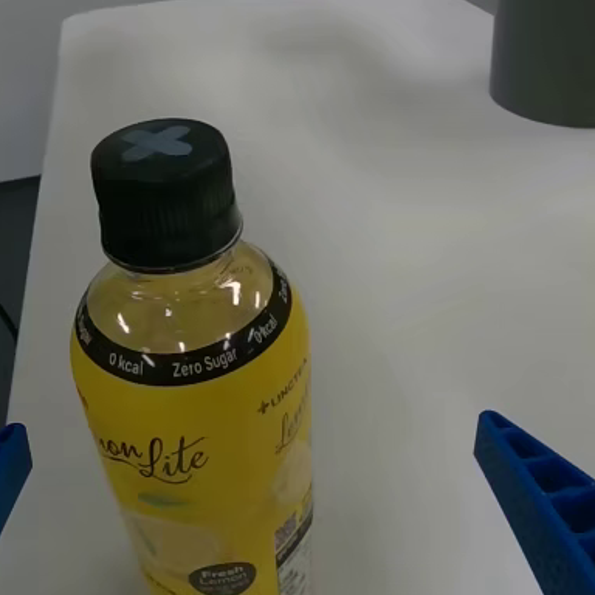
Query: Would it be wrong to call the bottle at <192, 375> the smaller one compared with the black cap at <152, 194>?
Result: yes
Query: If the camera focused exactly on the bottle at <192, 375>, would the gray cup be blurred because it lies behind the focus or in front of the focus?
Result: behind the focus
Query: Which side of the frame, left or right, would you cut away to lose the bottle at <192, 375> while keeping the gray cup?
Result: left
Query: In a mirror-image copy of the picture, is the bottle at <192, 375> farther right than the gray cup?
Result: yes
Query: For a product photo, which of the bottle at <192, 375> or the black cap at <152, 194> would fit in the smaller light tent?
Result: the black cap
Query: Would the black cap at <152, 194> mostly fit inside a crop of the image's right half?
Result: no
